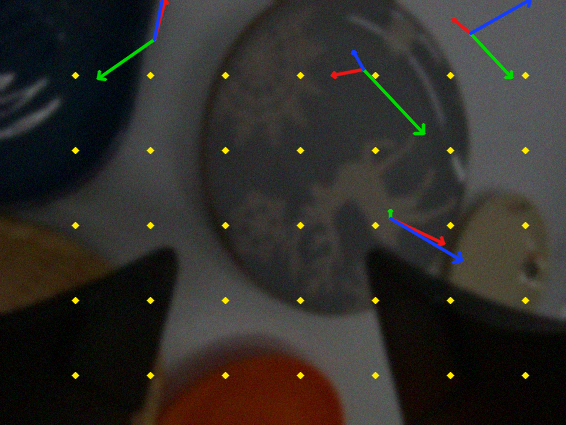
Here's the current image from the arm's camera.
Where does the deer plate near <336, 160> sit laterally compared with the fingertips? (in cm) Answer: Right 4.1 cm.
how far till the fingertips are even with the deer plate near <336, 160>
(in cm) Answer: 9.7 cm.
